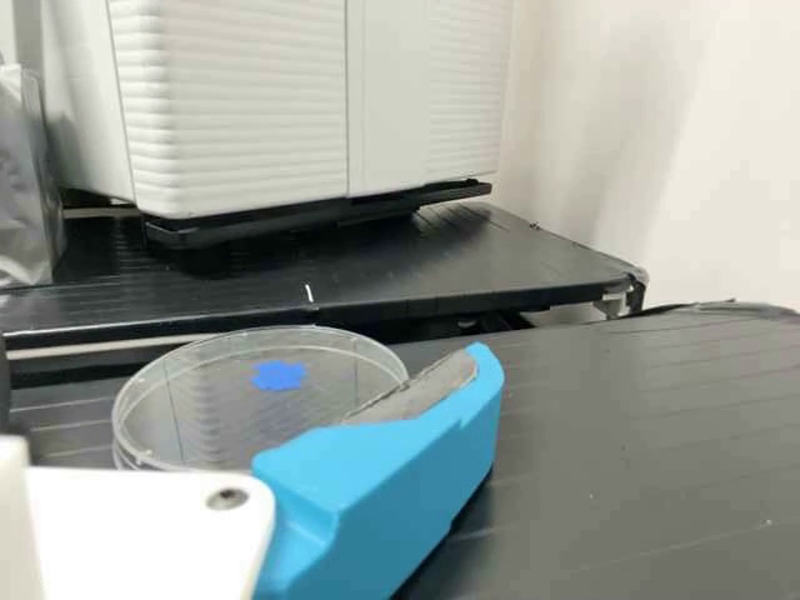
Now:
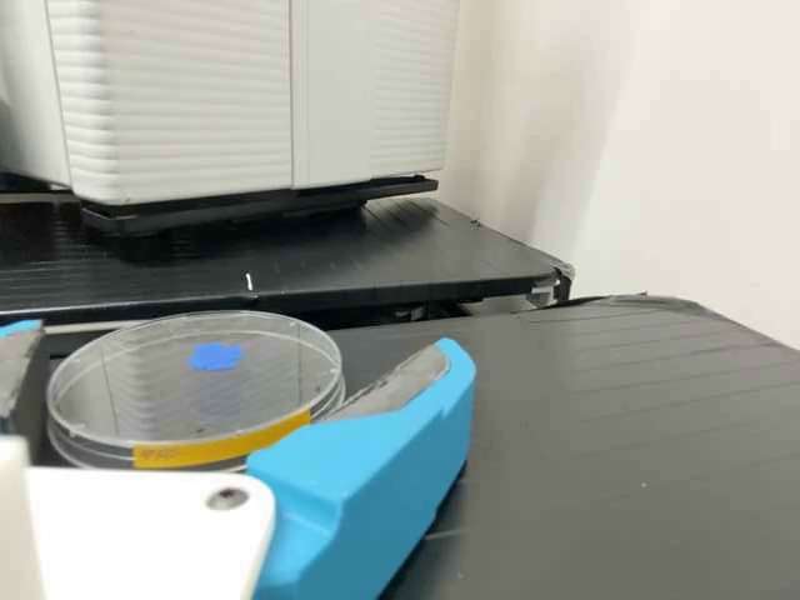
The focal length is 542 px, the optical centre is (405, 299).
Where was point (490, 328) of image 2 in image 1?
[567, 340]
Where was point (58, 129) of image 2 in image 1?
[120, 144]
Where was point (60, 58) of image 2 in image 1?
[123, 73]
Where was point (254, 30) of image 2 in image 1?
[310, 38]
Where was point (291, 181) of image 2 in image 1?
[346, 190]
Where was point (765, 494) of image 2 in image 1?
out of view
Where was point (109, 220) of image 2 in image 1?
[171, 234]
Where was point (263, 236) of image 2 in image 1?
[318, 246]
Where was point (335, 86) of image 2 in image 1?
[390, 91]
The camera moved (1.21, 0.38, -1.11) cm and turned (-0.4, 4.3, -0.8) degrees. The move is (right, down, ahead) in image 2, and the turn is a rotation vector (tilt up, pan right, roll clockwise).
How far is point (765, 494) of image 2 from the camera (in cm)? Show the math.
In image 1: out of view, so can't triangulate
Estimated depth ≈ 15.7 cm
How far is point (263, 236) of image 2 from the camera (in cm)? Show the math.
In image 1: (318, 246)
Lens distortion: small
Corrected for the turn = (318, 246) rotated by (0.4, -4.3, 0.8) degrees = (276, 240)
Disparity in x = 276 − 263 = 13 px
Pixels from centre = 276 − 405 = -129 px
Depth = (focal length × move right − pixels from centre × move ahead) / disparity = (542 × 1.21 − (-129) × (-1.11)) / 13 = (655.82 − 143.19) / 13 = 512.63 / 13 = 39.4 cm
